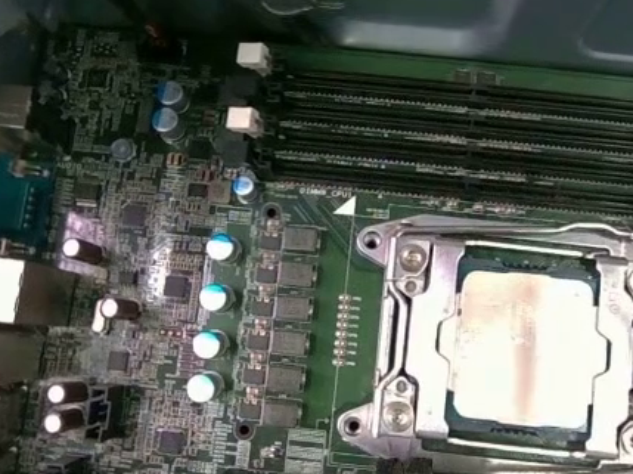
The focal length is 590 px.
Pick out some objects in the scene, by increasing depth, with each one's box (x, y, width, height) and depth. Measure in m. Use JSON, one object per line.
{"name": "black cylindrical capacitor", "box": [43, 408, 43, 26], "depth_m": 0.164}
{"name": "black cylindrical capacitor", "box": [46, 379, 44, 26], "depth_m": 0.169}
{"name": "black cylindrical capacitor", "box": [99, 297, 43, 23], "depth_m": 0.169}
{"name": "blue-topped capacitor", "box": [192, 329, 37, 31], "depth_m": 0.171}
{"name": "black cylindrical capacitor", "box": [62, 238, 43, 26], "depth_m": 0.172}
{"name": "blue-topped capacitor", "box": [199, 284, 36, 29], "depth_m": 0.172}
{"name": "blue-topped capacitor", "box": [205, 232, 36, 31], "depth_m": 0.174}
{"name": "blue-topped capacitor", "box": [232, 173, 26, 31], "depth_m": 0.178}
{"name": "blue-topped capacitor", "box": [152, 108, 32, 35], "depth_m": 0.181}
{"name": "blue-topped capacitor", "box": [155, 80, 34, 34], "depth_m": 0.182}

